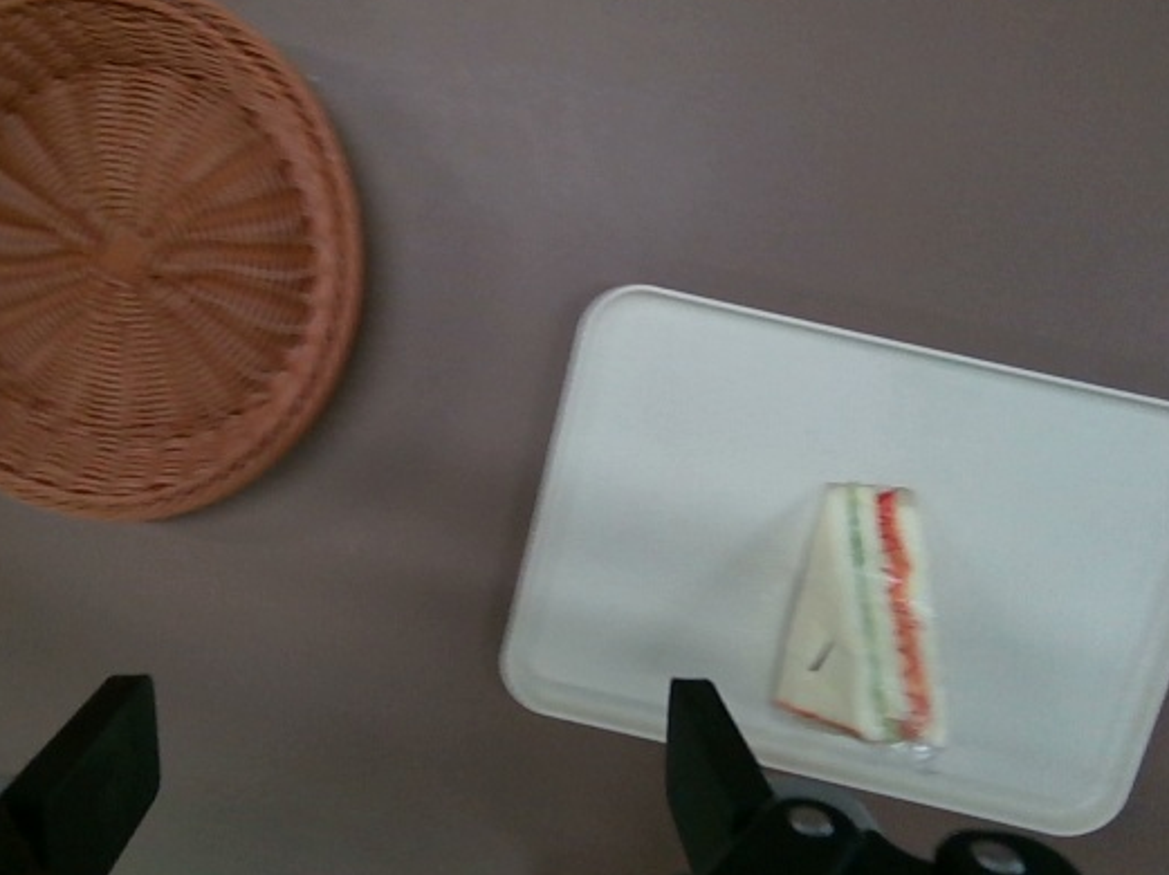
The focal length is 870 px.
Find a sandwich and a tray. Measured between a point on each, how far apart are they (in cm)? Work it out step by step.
Sandwich: at (860, 613), depth ≈ 45.1 cm
Tray: at (658, 440), depth ≈ 51.0 cm
Gap in the image plane ≈ 12.9 cm
Depth gap = 51.0 - 45.1 = 5.9 cm
Straight-line distance = sqrt(gap in the image plane^2 + depth gap^2) = sqrt(12.9^2 + 5.9^2) = 14.2 cm
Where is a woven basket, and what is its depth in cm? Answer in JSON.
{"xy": [108, 274], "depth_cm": 51.1}
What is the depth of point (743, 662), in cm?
52.4
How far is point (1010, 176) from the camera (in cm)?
47.4
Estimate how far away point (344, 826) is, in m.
0.563
